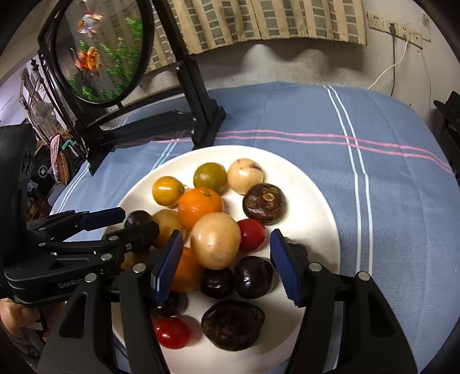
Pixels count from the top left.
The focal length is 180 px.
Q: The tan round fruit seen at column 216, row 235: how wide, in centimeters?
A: About 3.8 centimeters across.
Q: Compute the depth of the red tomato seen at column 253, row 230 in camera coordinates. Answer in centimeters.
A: Around 14.5 centimeters.
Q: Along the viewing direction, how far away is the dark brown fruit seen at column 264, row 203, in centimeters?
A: Roughly 16.1 centimeters from the viewpoint.
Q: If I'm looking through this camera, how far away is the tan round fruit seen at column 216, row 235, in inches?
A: 4.9 inches from the camera.
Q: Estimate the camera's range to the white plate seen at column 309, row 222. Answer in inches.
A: Its depth is about 5.6 inches.
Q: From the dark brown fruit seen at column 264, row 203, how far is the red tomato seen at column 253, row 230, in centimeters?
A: 3.0 centimeters or so.
